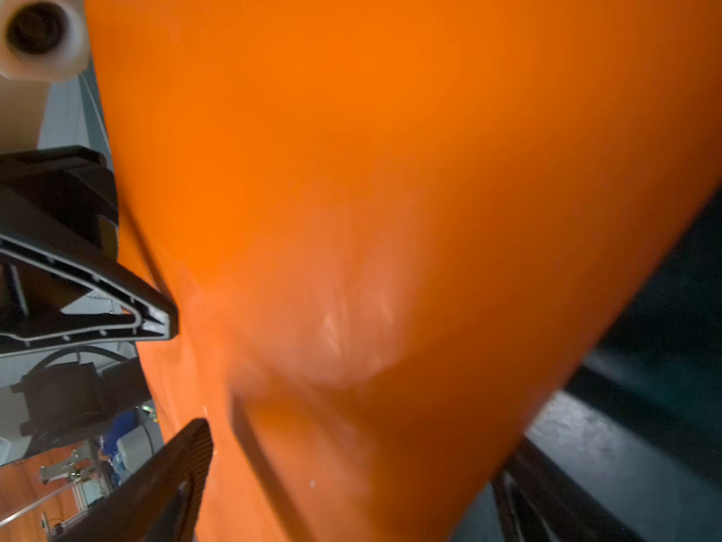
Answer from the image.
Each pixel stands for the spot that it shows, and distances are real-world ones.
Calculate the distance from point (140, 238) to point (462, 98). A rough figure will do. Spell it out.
Twelve centimetres.

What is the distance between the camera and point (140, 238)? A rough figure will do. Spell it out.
Eleven centimetres.

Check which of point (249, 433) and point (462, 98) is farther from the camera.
Point (249, 433).

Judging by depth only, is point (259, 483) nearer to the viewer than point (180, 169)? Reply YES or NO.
NO.

